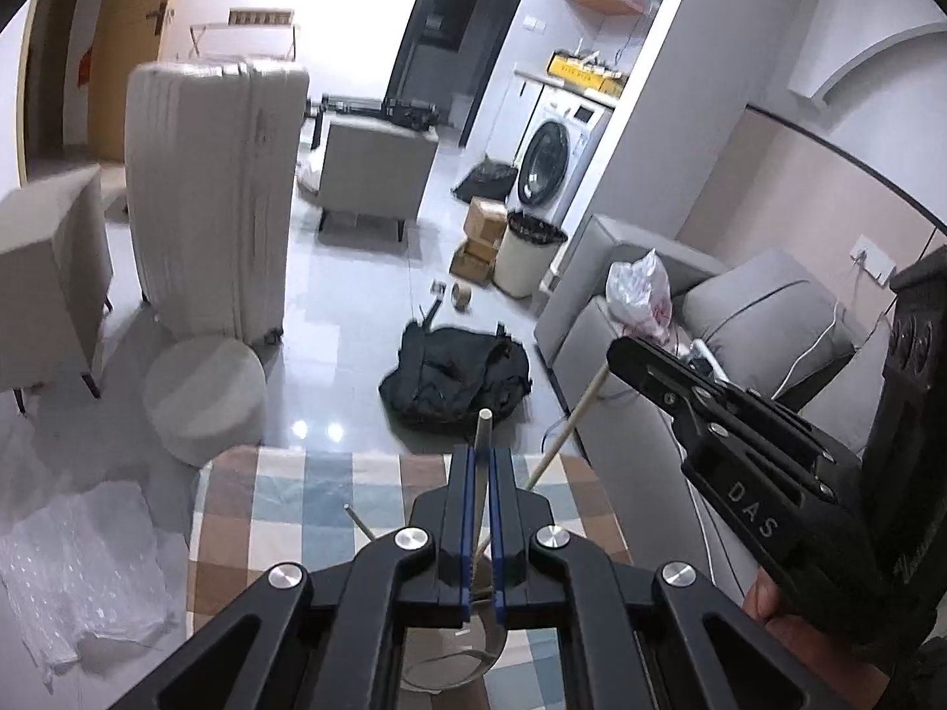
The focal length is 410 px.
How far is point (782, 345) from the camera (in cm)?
85.0
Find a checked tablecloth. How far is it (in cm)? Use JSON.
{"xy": [270, 504], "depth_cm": 41.6}
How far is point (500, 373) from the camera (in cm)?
111.1
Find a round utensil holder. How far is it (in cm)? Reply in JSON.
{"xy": [443, 668], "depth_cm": 26.8}
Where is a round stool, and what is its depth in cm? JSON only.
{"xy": [207, 399], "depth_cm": 65.0}
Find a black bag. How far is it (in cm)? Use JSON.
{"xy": [453, 373], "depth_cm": 107.9}
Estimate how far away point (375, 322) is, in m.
1.25
